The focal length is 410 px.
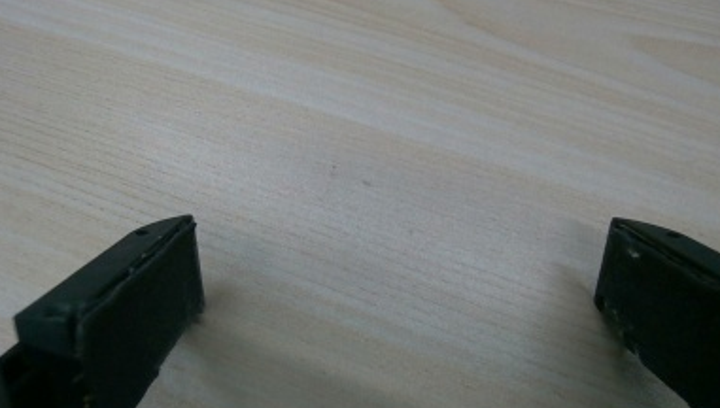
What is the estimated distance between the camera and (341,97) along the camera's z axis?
12.7 cm

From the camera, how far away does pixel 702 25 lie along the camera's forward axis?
0.14 metres

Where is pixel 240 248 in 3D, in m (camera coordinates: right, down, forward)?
(-0.030, 0.011, 0.104)

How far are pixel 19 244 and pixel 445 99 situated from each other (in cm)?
12.3

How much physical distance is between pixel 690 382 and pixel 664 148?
0.263ft

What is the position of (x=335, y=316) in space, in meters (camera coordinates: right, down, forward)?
(-0.006, 0.027, 0.097)

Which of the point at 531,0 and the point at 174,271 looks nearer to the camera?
the point at 174,271

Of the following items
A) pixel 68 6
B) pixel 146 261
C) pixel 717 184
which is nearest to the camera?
pixel 146 261

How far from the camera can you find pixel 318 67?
0.13 metres

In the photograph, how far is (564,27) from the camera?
0.14 meters

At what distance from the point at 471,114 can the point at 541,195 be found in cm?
3.2

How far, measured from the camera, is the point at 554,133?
122mm

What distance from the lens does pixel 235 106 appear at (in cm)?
12.4

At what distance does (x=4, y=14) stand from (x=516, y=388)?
19.9cm

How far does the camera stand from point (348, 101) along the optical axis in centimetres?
12.6

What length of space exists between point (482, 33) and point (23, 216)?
0.488ft

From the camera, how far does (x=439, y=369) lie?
92mm

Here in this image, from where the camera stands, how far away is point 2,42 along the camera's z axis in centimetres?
13.7

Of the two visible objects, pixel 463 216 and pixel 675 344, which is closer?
pixel 675 344

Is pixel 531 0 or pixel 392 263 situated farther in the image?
pixel 531 0

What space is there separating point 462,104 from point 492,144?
1.7cm

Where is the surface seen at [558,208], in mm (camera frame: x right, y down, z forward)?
(54, 1, 111)

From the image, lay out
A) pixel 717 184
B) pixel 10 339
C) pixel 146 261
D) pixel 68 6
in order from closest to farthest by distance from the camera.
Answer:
1. pixel 146 261
2. pixel 10 339
3. pixel 717 184
4. pixel 68 6
